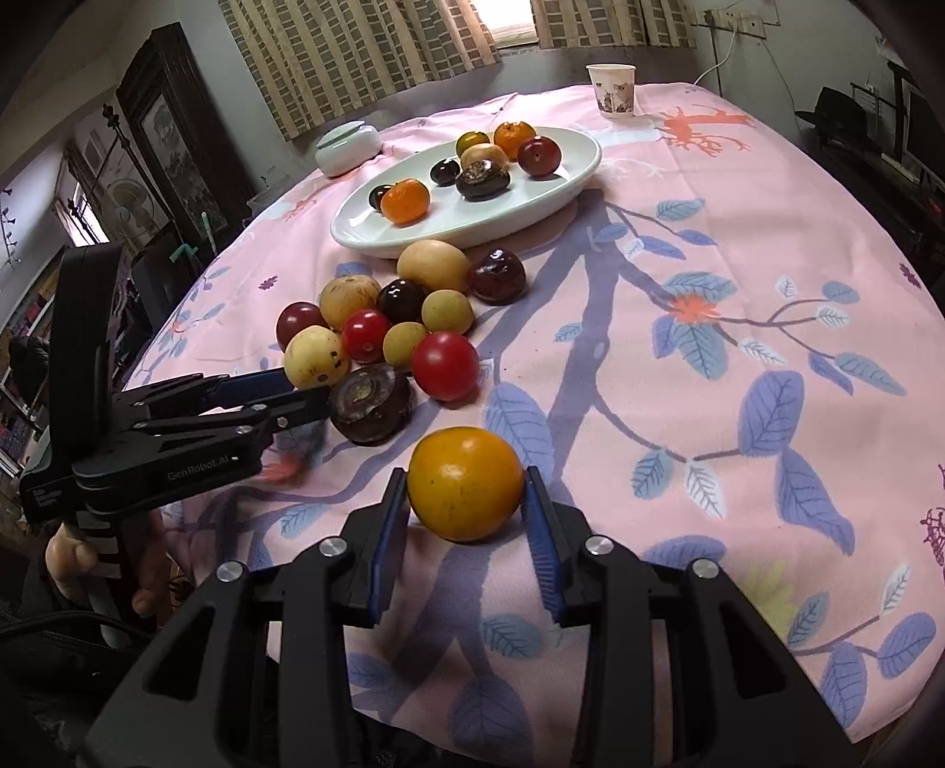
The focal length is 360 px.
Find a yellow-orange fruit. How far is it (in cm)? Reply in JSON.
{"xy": [465, 492], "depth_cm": 9.9}
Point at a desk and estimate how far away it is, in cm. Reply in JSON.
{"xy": [739, 249], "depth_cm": 16.8}
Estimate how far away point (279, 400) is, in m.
0.160
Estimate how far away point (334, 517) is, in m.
0.127
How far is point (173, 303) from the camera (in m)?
1.595
